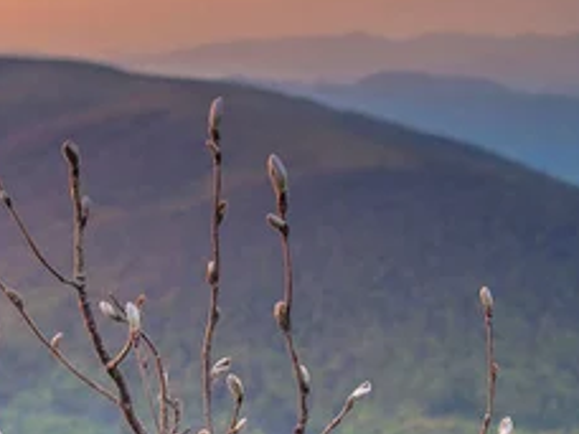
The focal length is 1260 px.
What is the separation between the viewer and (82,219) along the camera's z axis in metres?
2.38

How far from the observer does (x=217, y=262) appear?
7.82 ft

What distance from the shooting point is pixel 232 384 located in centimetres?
270

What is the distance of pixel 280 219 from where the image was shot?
238 centimetres

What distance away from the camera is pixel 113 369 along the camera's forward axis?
96.6 inches
